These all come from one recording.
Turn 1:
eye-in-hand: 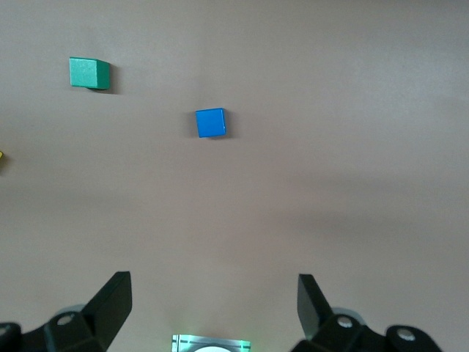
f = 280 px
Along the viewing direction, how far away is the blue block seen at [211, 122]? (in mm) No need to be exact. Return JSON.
{"value_mm": 521}
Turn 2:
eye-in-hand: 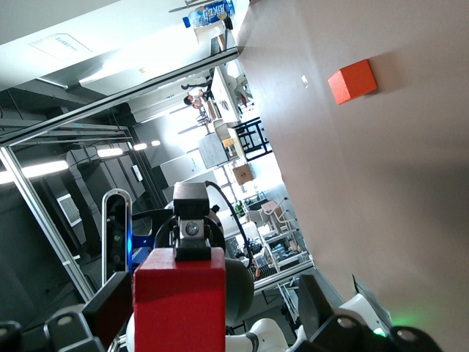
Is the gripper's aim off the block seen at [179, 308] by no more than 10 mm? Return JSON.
{"value": false}
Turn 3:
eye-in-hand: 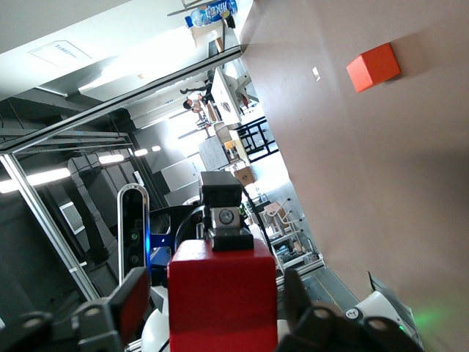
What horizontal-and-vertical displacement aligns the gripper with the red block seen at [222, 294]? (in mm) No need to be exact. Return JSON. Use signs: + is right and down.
{"right_mm": 3, "down_mm": 6}
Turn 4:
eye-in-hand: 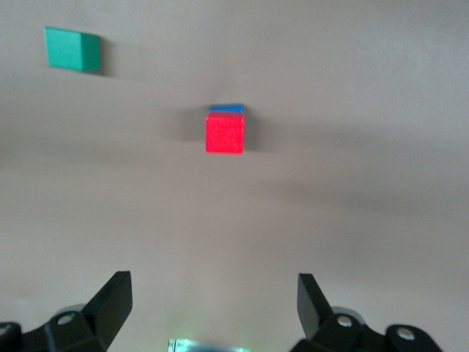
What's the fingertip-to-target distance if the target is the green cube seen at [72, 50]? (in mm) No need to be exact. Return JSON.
{"value_mm": 377}
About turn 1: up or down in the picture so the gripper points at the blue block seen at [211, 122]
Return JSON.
{"value": "up"}
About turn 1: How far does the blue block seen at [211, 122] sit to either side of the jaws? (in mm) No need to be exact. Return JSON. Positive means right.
{"right_mm": -32}
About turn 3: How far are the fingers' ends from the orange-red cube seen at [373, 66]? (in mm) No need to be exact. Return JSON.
{"value_mm": 409}
